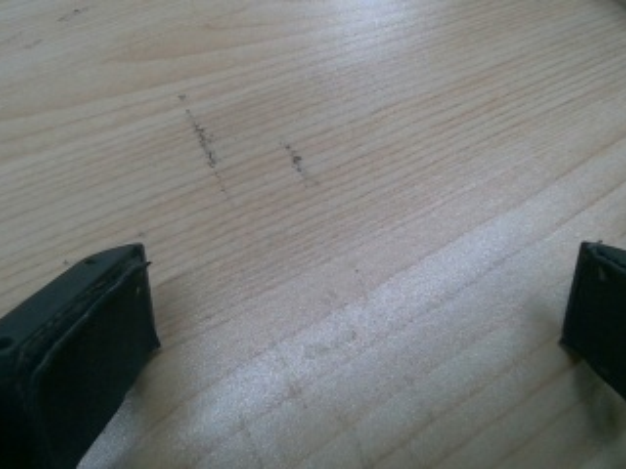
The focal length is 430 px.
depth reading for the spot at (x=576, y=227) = 11 cm.
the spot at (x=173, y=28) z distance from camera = 15 cm.
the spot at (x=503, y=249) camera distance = 11 cm.
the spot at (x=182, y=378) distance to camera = 9 cm.
